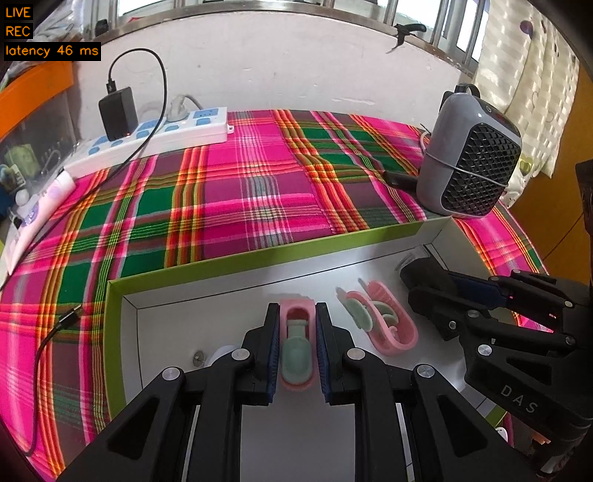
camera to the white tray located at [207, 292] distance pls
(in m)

0.125 m

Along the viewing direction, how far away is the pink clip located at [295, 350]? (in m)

0.097 m

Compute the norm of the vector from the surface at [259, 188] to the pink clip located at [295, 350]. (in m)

0.143 m

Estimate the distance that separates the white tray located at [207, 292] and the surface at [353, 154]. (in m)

0.229 m

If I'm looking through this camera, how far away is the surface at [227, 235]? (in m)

0.160 m

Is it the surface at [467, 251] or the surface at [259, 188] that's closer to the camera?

the surface at [467, 251]

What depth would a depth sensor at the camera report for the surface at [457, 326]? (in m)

0.093 m

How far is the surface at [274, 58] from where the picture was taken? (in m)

0.307 m

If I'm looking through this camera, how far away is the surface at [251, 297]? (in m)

0.132 m

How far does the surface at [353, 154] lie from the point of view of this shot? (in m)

0.256 m

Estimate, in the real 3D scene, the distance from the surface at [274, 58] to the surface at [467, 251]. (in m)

0.430 m

